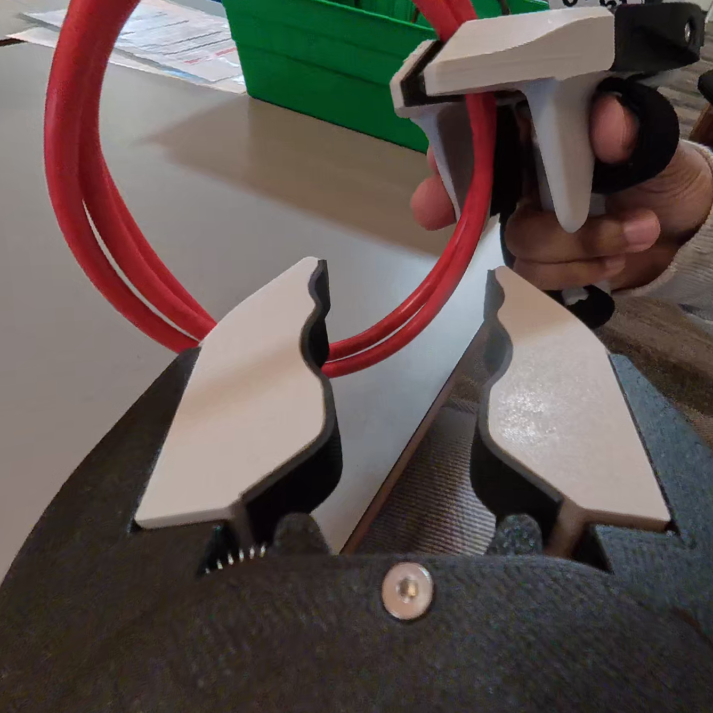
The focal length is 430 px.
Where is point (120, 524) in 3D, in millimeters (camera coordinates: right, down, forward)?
(-32, 22, 70)

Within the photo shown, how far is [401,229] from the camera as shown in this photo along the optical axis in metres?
0.298

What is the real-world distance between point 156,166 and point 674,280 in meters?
0.357

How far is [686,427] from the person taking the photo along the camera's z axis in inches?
2.72

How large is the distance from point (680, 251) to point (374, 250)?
17.6 cm

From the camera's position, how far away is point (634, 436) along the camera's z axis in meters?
0.069

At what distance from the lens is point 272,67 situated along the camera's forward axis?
37.8 cm

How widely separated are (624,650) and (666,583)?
0.043 feet

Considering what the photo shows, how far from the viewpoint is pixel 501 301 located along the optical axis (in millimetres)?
102

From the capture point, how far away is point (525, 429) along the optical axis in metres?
0.073

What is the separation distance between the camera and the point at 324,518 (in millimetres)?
183

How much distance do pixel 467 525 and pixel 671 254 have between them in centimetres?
15.5

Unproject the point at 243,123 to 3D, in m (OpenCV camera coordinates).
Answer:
(-0.100, -0.217, 0.385)

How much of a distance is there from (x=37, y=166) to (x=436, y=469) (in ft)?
1.145

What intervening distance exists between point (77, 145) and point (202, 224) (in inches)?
7.98

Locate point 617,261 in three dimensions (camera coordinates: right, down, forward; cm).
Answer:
(10.9, -4.0, 16.0)

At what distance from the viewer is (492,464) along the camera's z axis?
2.84 inches

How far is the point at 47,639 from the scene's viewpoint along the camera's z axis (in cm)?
6.0
